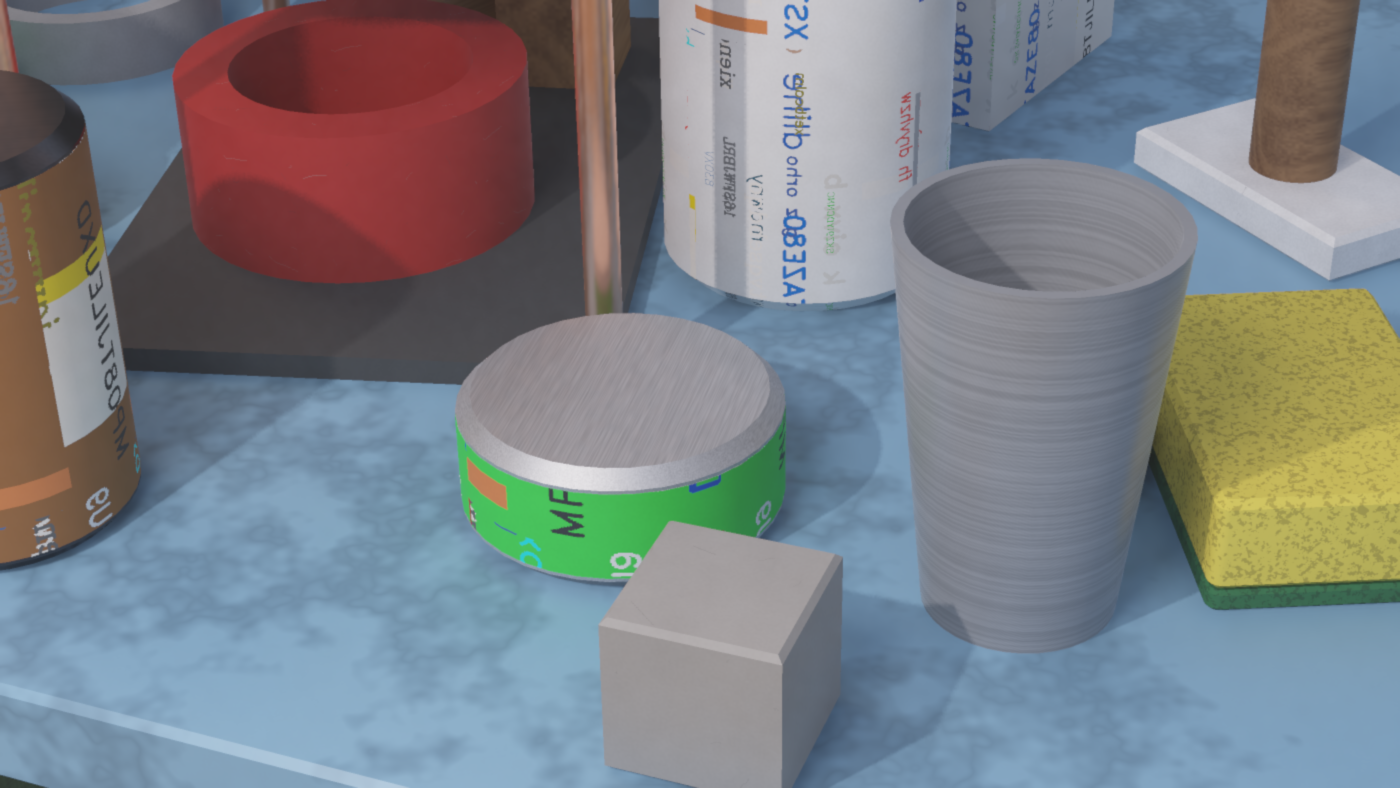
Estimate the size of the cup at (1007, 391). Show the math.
True size ≈ 11.7 cm
Opposite edges: (953, 635), (1059, 160)
Size in the image = sqrt((1059 - 953)^2 + (635 - 160)^2) = 487 px
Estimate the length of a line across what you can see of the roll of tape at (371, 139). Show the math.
True size ≈ 10.6 cm
Opposite edges: (182, 150), (530, 130)
Size in the image = sqrt((530 - 182)^2 + (150 - 130)^2) = 349 px
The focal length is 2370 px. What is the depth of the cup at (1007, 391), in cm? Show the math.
Distance = focal length * true size / size in the image = 2370 * 11.7 / 487 = 56.9 cm
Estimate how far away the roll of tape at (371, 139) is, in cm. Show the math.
Distance = focal length * true size / size in the image = 2370 * 10.6 / 349 = 72.0 cm
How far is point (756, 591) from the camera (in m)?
0.520
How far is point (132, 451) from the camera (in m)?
0.622
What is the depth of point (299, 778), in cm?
53.8
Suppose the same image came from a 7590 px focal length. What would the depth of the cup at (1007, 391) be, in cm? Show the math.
Distance = focal length * true size / size in the image = 7590 * 11.7 / 487 = 182.3 cm
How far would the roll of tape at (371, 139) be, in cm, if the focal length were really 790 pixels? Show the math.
Distance = focal length * true size / size in the image = 790 * 10.6 / 349 = 24.0 cm
